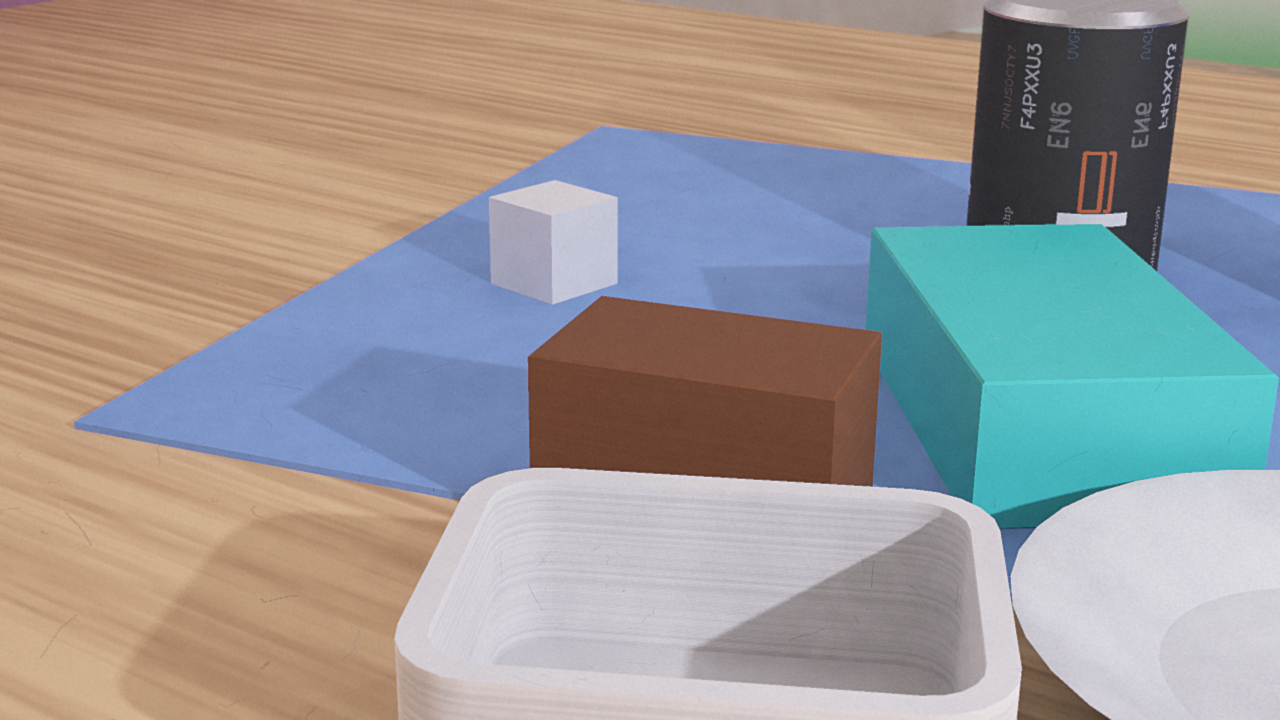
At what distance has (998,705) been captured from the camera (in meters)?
0.31

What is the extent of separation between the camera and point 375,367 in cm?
58.1

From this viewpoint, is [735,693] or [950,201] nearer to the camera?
[735,693]

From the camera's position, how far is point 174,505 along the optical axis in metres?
0.49

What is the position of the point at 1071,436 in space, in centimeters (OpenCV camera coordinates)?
(11.6, 2.1, 46.2)

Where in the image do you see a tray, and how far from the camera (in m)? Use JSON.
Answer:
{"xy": [708, 603], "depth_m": 0.404}

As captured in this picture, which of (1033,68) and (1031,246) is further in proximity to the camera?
(1033,68)

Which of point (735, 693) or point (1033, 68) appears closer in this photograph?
point (735, 693)

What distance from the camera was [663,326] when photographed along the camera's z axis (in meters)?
0.47

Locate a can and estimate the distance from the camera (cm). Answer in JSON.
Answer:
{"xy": [1077, 115], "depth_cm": 61.4}

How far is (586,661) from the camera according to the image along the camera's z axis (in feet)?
1.33

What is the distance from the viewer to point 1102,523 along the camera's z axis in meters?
0.44

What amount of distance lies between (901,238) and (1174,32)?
0.14 m

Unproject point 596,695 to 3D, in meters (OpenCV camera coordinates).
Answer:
(-0.008, 0.061, 0.313)

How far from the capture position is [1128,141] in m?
0.62

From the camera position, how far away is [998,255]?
0.56 meters

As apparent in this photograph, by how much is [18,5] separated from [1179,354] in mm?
1019

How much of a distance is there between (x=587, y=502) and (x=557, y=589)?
25 mm

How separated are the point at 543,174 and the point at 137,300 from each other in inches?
9.05
